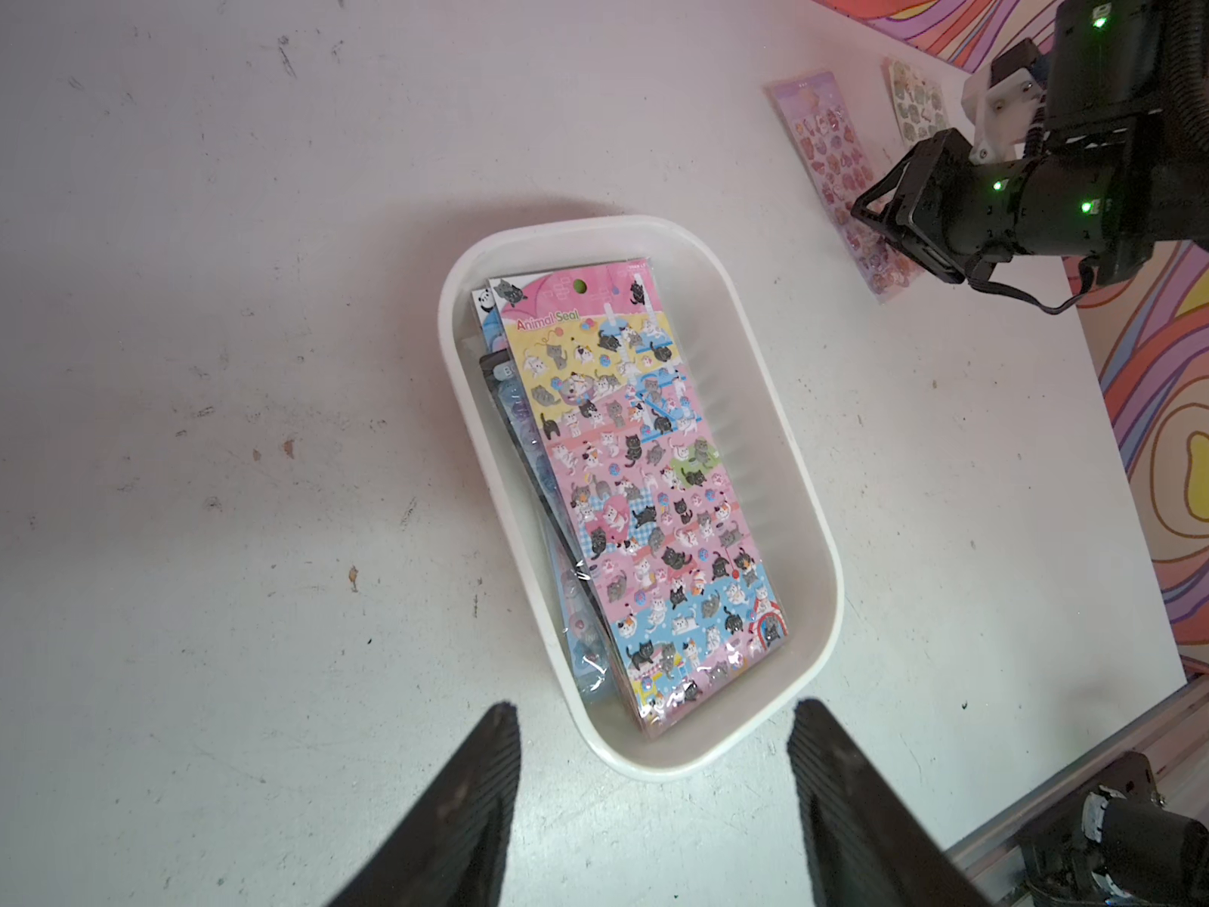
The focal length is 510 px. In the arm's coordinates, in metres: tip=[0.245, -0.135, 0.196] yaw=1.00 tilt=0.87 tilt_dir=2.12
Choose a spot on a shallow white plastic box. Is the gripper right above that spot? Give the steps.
Shallow white plastic box: at (781, 510)
Spot straight below the gripper: (481, 655)
Error right in the picture ≈ 0.153 m
Error up in the picture ≈ 0.072 m
Picture right, in the arm's axes = (cos(yaw), sin(yaw)) = (cos(1.00), sin(1.00)) = (0.540, 0.841)
Picture up, in the arm's axes = (-sin(yaw), cos(yaw)) = (-0.841, 0.540)
Move = error right × picture right + error up × picture up = 0.153 × (0.540, 0.841) + 0.072 × (-0.841, 0.540) = (0.022, 0.168) m
New position = tip + move = (0.245, -0.135) + (0.022, 0.168) = (0.267, 0.033) m
Length of the move = √(0.022² + 0.168²) = 0.169 m
Lined up (within 0.02 m)? 0.169 ≥ 0.02, so no
